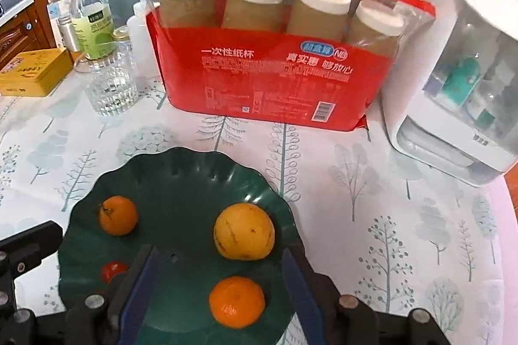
Scanning this photo from bottom to top, which do you reach first, the mandarin seen at x=237, y=302 or the yellow fruit seen at x=244, y=231? Format: JSON Answer: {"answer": "the mandarin"}
Suppose the image is rotated 180 degrees. Which of the yellow fruit seen at x=244, y=231 or the mandarin seen at x=237, y=302 would end up nearer the bottom edge? Format: JSON Answer: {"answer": "the yellow fruit"}
